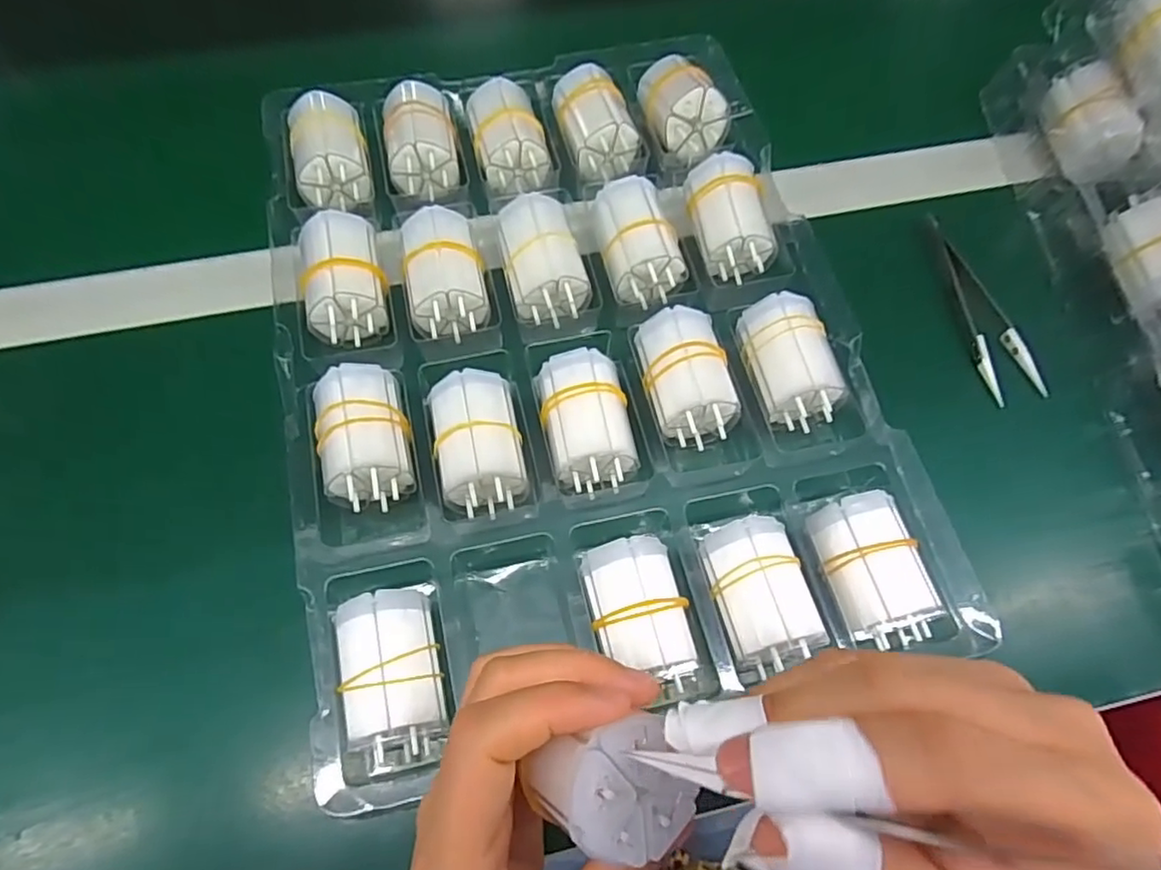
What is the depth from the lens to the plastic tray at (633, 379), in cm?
31.8
